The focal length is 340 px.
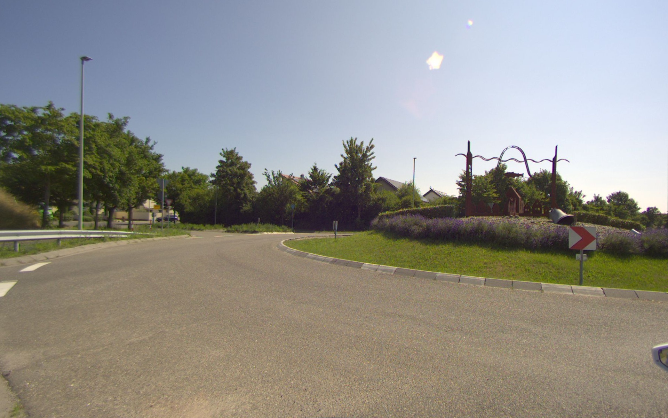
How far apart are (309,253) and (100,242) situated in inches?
388

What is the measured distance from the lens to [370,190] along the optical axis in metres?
42.5

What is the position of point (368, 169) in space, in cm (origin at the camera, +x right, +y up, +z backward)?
(412, 515, -4372)

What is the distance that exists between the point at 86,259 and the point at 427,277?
31.8 ft

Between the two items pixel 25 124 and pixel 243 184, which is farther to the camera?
pixel 243 184

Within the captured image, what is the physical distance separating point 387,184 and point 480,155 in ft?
134

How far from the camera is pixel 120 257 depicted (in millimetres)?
10096

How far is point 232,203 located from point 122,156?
24.0 m

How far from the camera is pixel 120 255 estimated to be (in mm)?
10721

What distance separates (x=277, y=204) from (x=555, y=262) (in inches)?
1515

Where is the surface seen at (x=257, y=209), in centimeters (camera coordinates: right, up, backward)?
(-1077, 22, -4694)

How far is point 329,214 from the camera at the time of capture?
142 feet

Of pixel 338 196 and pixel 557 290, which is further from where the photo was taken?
pixel 338 196

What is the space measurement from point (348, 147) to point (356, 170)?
368 centimetres

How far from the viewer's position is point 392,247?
12023mm

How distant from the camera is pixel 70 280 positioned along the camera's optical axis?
6874 mm

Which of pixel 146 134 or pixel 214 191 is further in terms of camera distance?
pixel 214 191

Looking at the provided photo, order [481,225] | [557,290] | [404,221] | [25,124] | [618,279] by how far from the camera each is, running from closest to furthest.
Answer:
[557,290] < [618,279] < [481,225] < [404,221] < [25,124]

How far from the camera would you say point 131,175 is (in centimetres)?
2775

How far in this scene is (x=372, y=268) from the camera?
8.59m

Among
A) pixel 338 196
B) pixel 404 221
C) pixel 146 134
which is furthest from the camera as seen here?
pixel 338 196

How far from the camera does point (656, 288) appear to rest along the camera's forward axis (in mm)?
6447

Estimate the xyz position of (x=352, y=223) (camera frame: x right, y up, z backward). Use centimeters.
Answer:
(200, -147, -4278)
